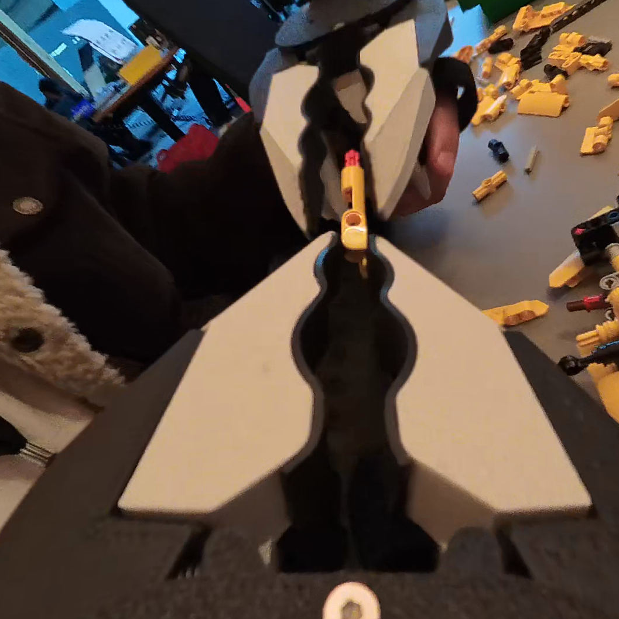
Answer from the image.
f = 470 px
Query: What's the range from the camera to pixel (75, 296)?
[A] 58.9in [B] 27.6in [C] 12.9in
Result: [C]
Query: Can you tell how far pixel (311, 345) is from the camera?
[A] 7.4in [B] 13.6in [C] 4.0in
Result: [C]
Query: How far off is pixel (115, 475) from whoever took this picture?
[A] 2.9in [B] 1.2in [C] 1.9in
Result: [A]
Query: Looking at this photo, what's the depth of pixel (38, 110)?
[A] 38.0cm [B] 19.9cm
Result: [A]
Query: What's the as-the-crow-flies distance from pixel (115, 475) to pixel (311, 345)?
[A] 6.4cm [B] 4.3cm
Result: [B]
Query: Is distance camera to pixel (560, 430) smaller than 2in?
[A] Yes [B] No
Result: [B]
